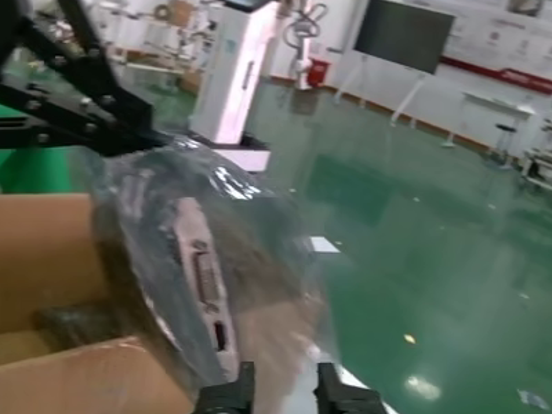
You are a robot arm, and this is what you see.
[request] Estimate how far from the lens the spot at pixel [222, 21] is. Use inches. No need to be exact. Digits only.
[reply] 122
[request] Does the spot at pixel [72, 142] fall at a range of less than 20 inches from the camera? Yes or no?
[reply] Yes
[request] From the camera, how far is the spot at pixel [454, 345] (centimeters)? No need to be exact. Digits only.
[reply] 241
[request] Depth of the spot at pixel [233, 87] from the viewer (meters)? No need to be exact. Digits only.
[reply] 3.16
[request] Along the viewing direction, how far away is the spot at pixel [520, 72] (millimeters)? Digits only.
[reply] 5919
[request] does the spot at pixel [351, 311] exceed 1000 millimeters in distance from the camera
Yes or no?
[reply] Yes
